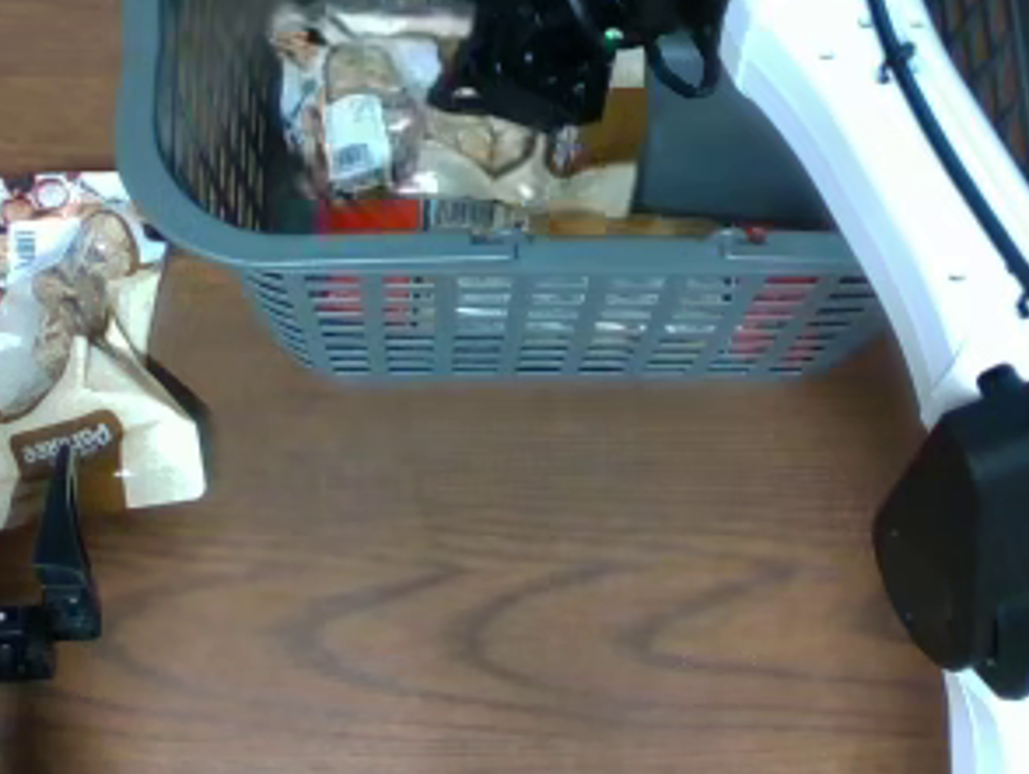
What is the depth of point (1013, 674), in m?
0.551
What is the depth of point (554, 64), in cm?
74.0
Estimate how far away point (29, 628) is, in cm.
68.8
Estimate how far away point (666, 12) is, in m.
0.678
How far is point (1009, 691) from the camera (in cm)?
55.5
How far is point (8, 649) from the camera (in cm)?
70.2
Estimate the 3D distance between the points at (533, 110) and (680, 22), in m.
0.098
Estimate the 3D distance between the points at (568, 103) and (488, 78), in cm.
3.9
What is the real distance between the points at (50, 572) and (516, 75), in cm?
30.4
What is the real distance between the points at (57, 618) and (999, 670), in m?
0.407
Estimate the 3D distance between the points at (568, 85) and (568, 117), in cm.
1.5
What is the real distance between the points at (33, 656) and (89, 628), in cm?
3.6
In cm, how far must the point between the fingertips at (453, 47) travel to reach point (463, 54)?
8.8
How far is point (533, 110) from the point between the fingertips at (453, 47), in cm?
9.1
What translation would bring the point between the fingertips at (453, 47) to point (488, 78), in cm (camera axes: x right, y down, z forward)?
1.5, 3.3, -8.6
